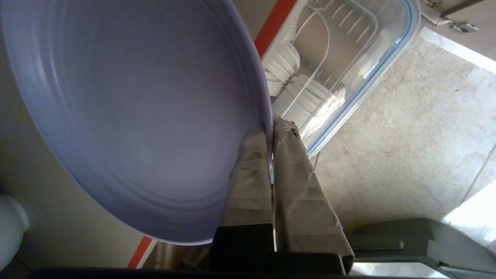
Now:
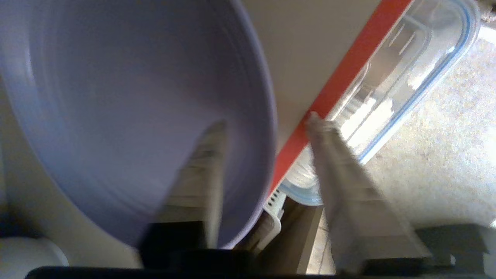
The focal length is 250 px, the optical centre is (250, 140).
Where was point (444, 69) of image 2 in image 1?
[391, 57]
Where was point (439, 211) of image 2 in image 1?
[398, 207]
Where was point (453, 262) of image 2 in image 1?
[402, 247]
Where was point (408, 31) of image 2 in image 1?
[364, 21]
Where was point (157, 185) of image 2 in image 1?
[119, 127]
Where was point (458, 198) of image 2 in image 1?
[414, 195]
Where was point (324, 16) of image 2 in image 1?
out of view
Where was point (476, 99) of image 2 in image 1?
[433, 103]
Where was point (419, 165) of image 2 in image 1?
[382, 162]
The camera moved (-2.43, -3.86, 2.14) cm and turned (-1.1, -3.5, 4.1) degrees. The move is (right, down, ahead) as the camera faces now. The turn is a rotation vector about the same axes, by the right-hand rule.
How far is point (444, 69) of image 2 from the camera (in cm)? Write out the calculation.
In image 1: (391, 57)
Lens distortion: small
Without the rotation = (391, 57) rotated by (1.1, 3.5, -4.1) degrees = (406, 38)
Parallax in x = 406 - 444 = -38 px
Pixels from centre = 406 - 250 = 156 px
Depth = (focal length * move right - pixels from centre * move ahead) / parallax = (250 * (-2.43) - 156 * 2.14) / (-38) = (-607.5 - 333.84) / (-38) = -941.34 / (-38) = 24.8 cm
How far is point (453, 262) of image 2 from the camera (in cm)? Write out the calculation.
In image 1: (402, 247)
Lens distortion: small
Without the rotation = (402, 247) rotated by (1.1, 3.5, -4.1) degrees = (430, 234)
Parallax in y = 234 - 262 = -28 px
Pixels from centre = 234 - 140 = 94 px
Depth = (focal length * move down - pixels from centre * move ahead) / parallax = (250 * (-3.86) - 94 * 2.14) / (-28) = (-965 - 201.16) / (-28) = -1166.16 / (-28) = 41.6 cm
